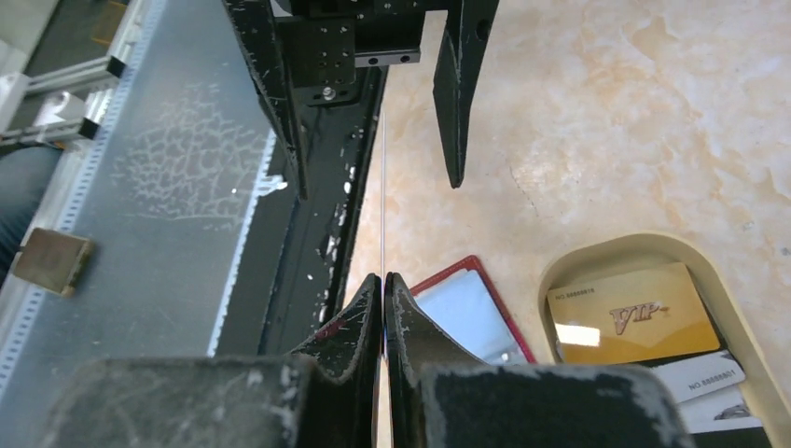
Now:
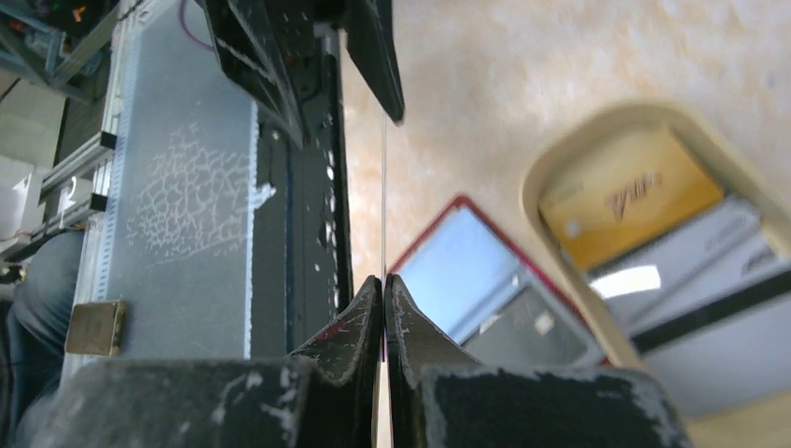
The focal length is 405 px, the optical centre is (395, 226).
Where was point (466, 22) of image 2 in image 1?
[522, 88]
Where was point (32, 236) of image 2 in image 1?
[3, 138]
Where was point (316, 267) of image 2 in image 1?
[309, 276]
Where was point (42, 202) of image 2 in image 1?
[21, 103]
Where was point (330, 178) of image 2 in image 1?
[346, 192]
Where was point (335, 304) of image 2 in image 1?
[319, 318]
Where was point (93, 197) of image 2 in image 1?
[85, 122]
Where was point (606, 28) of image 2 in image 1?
[653, 146]
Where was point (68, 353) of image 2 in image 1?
[14, 275]
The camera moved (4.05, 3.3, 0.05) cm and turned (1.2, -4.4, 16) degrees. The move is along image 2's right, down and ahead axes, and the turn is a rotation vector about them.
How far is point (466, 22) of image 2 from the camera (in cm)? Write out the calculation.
Same point in image 1: (522, 88)
Lens distortion: small
Without the rotation = (522, 88) rotated by (-1.2, 4.4, -16) degrees = (512, 60)
Disparity in x = 512 - 466 = 46 px
Pixels from centre = 512 - 395 = 117 px
Depth = (focal length × move right - pixels from centre × move ahead) / disparity = (405 × 4.05 - 117 × 0.05) / 46 = (1640.25 - 5.85) / 46 = 1634.4 / 46 = 35.5 cm
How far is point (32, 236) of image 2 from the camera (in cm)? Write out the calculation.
Same point in image 1: (3, 138)
Lens distortion: small
Without the rotation = (3, 138) rotated by (-1.2, 4.4, -16) degrees = (52, 252)
Disparity in x = 52 - 32 = 20 px
Pixels from centre = 52 - 395 = -343 px
Depth = (focal length × move right - pixels from centre × move ahead) / disparity = (405 × 4.05 - (-343) × 0.05) / 20 = (1640.25 - (-17.15)) / 20 = 1657.4 / 20 = 82.9 cm
